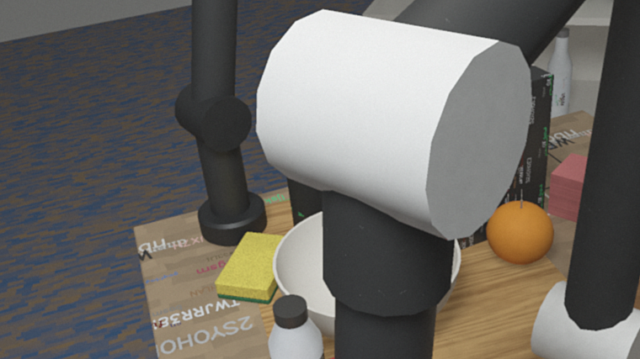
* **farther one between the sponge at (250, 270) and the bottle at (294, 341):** the sponge
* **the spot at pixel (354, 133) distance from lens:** 225 mm
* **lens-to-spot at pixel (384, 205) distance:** 233 mm
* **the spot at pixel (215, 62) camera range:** 799 mm
